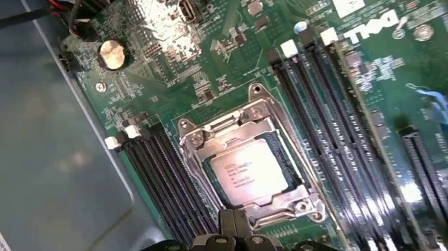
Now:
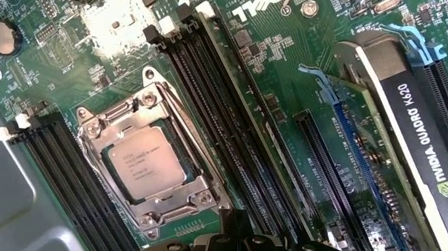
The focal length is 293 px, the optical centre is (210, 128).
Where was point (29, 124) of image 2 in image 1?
[138, 135]
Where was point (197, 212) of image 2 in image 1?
[294, 217]
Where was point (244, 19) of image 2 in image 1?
[355, 41]
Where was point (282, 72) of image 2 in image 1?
[390, 91]
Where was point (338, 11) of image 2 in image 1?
out of view
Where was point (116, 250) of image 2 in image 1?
out of view
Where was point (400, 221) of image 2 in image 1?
out of view
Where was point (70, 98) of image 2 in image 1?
[172, 110]
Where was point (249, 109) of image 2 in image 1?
[356, 125]
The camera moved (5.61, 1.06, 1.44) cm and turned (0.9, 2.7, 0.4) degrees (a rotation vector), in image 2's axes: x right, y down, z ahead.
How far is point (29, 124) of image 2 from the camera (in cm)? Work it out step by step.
Same point in image 1: (138, 135)
Lens distortion: small
Without the rotation = (138, 135) rotated by (-0.9, -2.7, -0.4) degrees = (123, 140)
Disparity in x = 123 - 29 = 94 px
Pixels from centre = 123 - 210 = -87 px
Depth = (focal length · move right - pixels from centre · move ahead) / disparity = (293 · 5.61 - (-87) · 1.44) / 94 = (1643.73 - (-125.28)) / 94 = 1769.01 / 94 = 18.8 cm
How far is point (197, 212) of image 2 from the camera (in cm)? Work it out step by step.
Same point in image 1: (294, 217)
Lens distortion: small
Without the rotation = (294, 217) rotated by (-0.9, -2.7, -0.4) degrees = (280, 220)
Disparity in x = 280 - 197 = 83 px
Pixels from centre = 280 - 210 = 70 px
Depth = (focal length · move right - pixels from centre · move ahead) / disparity = (293 · 5.61 - 70 · 1.44) / 83 = (1643.73 - 100.8) / 83 = 1542.93 / 83 = 18.6 cm
